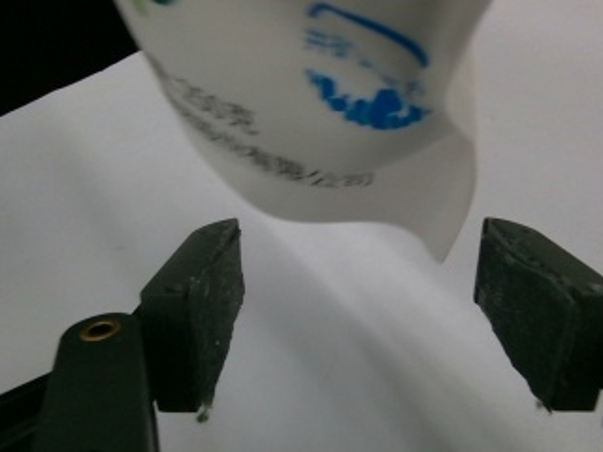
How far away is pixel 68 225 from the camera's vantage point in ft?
0.716

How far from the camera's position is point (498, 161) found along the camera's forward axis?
0.612 feet

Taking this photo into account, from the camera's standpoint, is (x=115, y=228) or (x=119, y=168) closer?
(x=115, y=228)

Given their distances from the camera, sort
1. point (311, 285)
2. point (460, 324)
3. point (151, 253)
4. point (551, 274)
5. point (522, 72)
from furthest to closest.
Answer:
point (522, 72) → point (151, 253) → point (311, 285) → point (460, 324) → point (551, 274)

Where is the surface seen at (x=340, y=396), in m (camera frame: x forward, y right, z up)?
(0.136, 0.013, -0.057)

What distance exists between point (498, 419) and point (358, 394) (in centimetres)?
4.3

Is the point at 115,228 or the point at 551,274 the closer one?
the point at 551,274

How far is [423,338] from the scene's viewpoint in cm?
14.2

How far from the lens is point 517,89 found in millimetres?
216

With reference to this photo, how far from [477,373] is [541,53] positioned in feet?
0.656

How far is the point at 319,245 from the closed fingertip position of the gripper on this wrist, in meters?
0.065

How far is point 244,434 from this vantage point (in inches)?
5.31

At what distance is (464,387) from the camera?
0.423 feet

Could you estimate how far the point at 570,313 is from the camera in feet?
0.210

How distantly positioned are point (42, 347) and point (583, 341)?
0.622 feet

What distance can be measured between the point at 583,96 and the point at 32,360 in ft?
0.927

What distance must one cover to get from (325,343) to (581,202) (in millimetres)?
121

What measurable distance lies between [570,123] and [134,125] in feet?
0.818

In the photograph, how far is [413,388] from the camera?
132 mm

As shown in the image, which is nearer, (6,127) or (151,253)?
(151,253)

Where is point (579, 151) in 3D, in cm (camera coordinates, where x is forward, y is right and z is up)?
(17.9, 12.8, 3.4)

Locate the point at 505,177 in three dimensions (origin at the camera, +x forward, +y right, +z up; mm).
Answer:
(179, 92, 22)

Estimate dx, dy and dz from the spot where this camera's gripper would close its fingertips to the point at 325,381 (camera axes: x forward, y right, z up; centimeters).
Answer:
(2.9, -0.8, -4.7)

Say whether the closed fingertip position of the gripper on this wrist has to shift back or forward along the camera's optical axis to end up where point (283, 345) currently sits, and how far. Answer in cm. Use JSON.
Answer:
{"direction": "forward", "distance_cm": 4.0}

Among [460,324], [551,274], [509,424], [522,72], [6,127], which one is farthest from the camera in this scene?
[6,127]

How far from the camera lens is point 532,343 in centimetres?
7.4

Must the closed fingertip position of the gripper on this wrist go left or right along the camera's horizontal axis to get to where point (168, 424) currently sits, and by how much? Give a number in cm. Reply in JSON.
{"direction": "left", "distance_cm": 6.1}
